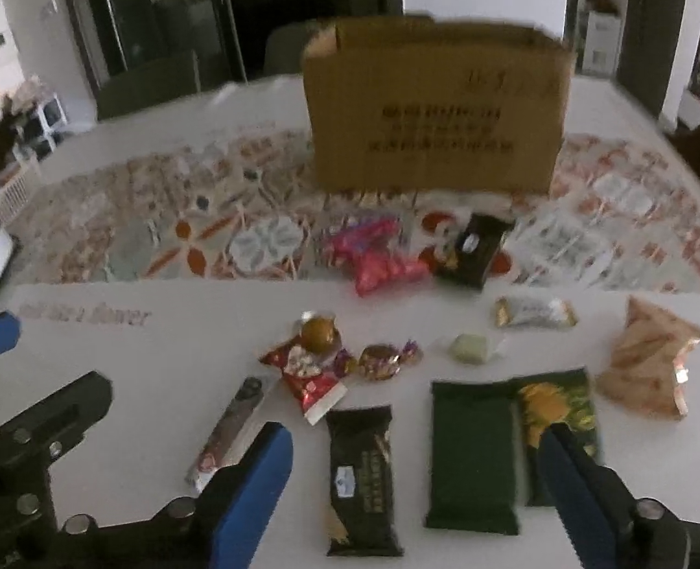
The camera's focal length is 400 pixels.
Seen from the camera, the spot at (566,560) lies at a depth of 0.149 m.
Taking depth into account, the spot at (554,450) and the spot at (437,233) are 0.264 m apart.
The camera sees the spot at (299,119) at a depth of 0.563 m.
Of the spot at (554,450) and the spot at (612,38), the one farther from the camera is the spot at (612,38).
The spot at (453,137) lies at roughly 0.328 m from the camera.
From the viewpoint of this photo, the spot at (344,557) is 0.177 m away.
